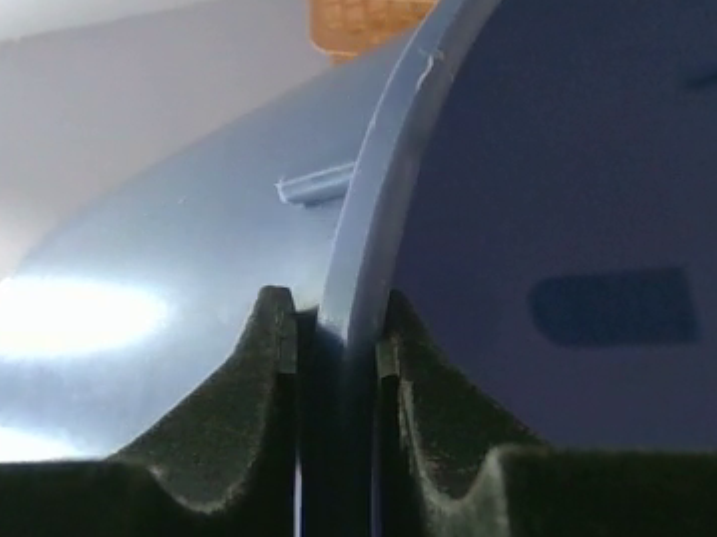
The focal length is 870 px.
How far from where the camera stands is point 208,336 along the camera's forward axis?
0.146 metres

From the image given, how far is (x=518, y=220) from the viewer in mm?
197

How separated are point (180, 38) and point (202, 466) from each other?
99.8 cm

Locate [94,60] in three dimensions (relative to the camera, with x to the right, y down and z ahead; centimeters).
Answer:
(-32.0, -25.2, 102.9)

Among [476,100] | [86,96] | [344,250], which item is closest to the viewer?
[344,250]

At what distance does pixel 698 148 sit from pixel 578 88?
0.043 meters

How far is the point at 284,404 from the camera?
9.4 centimetres

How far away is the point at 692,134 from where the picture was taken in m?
0.216

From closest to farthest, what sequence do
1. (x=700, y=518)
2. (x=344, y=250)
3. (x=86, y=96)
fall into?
(x=700, y=518) < (x=344, y=250) < (x=86, y=96)

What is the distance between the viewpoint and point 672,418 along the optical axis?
22.6 cm

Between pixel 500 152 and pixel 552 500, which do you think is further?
pixel 500 152

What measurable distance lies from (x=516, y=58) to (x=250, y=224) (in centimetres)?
7.3

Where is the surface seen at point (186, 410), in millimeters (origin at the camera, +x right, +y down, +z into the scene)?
(-18, 15, 92)

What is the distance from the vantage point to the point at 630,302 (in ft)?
0.728

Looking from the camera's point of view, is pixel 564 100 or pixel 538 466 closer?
pixel 538 466

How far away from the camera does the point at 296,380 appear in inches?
3.98

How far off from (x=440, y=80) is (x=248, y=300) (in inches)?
1.85

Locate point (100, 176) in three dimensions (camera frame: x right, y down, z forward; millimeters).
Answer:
(-303, -108, 1006)

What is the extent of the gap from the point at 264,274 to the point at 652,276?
12.2 centimetres

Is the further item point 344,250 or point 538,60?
point 538,60

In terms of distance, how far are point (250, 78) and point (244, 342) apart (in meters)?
0.909

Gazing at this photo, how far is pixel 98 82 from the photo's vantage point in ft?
3.360

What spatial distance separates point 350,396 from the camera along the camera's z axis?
0.353ft
